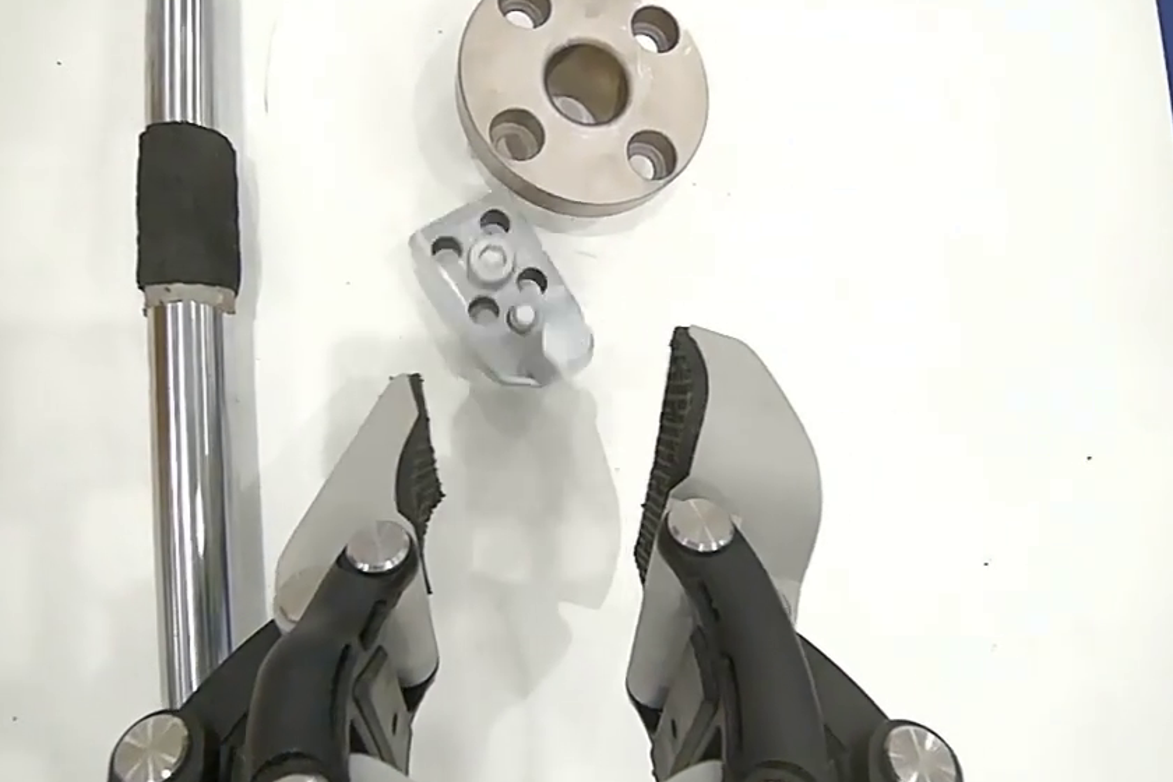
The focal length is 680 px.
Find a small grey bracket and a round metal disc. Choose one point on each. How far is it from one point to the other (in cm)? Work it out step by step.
Small grey bracket: pixel (499, 296), depth ≈ 15.3 cm
Round metal disc: pixel (583, 92), depth ≈ 15.2 cm
Offset across the image ≈ 5.0 cm
Depth offset = 15.3 − 15.2 = 0.1 cm
Distance = √(offset across the image² + depth offset²) = √(5.0² + 0.1²) = 5.0 cm
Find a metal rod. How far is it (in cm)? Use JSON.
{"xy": [183, 436], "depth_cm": 13.3}
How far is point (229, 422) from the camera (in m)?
0.143
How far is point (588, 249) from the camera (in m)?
0.166
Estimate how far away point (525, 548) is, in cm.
15.6
